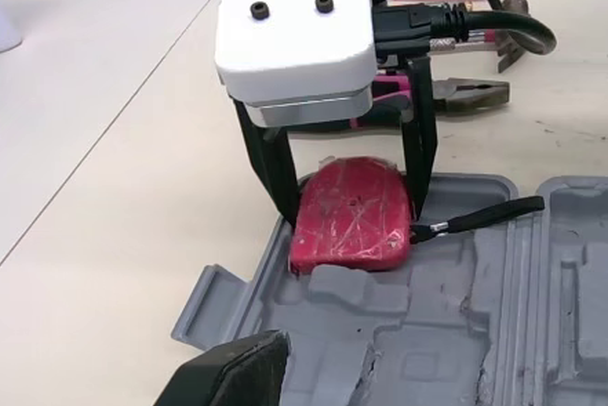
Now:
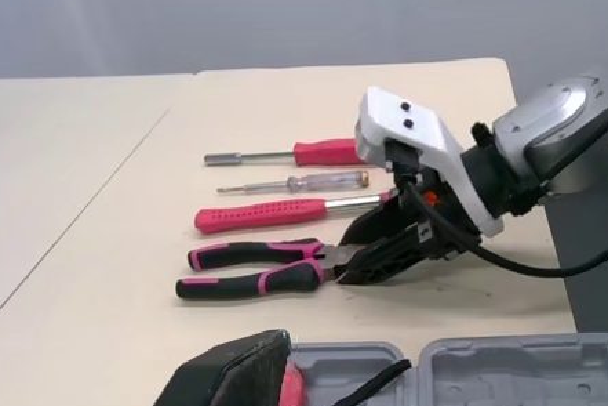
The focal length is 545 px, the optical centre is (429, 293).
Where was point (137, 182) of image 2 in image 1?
hidden
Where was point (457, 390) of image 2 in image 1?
[574, 234]
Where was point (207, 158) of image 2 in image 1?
out of view
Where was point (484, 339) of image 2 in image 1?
out of view
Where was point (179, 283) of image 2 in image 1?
hidden
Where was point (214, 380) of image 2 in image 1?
on the gripper
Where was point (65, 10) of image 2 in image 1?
out of view
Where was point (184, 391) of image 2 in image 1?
on the gripper
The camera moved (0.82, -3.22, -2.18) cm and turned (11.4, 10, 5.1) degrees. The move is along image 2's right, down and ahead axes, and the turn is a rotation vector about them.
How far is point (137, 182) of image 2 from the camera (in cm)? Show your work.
Match in image 1: hidden, so can't triangulate
Estimated depth ≈ 49.2 cm
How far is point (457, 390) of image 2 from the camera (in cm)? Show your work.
Match in image 1: (574, 234)
Lens distortion: small
With the camera's turn undone = (574, 234) rotated by (-11.4, -10, -5.1) degrees = (474, 335)
Parallax in y = 335 - 390 = -55 px
Pixels from centre = 335 - 293 = 42 px
Depth = (focal length * move down - pixels from centre * move ahead) / parallax = (545 * (-3.22) - 42 * (-2.18)) / (-55) = (-1754.9 - (-91.56)) / (-55) = -1663.34 / (-55) = 30.2 cm
